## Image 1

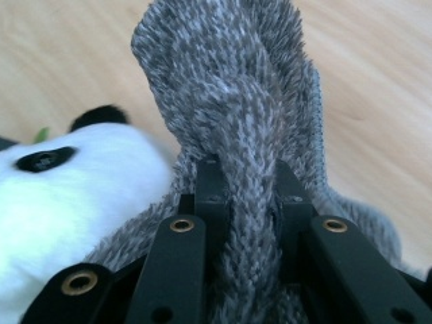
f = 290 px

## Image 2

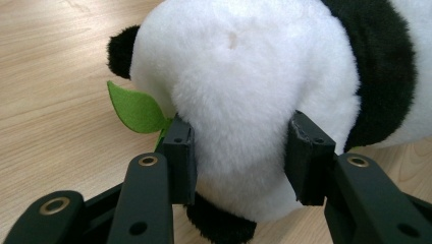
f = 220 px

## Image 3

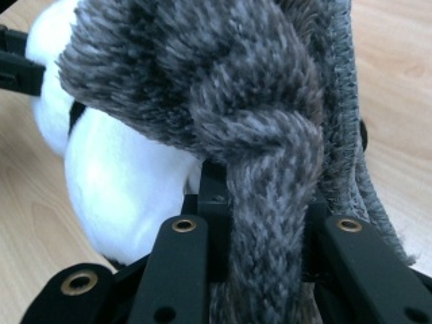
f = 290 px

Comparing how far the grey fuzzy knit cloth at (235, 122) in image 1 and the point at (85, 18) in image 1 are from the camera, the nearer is the grey fuzzy knit cloth at (235, 122) in image 1.
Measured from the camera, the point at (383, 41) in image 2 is 11.0 cm away.
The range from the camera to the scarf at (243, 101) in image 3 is 7.5 cm.
